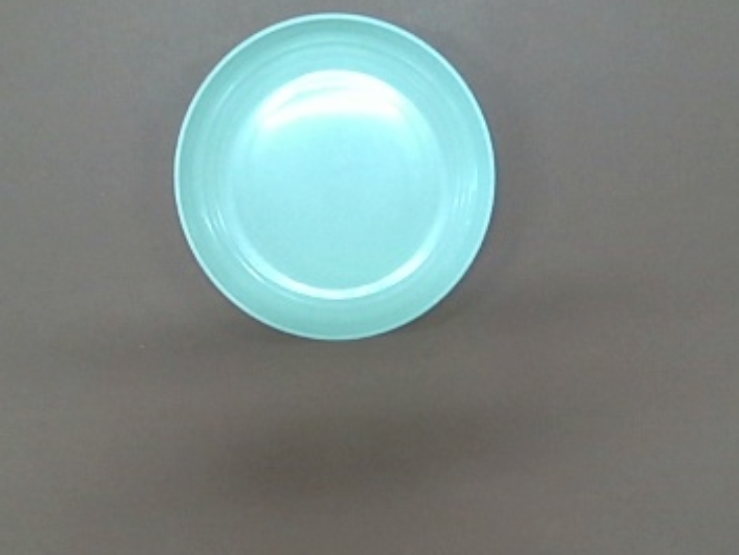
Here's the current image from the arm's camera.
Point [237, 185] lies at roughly 0.522 m from the camera.
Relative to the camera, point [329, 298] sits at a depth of 0.531 m.
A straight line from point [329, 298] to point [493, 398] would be 0.133 m long.
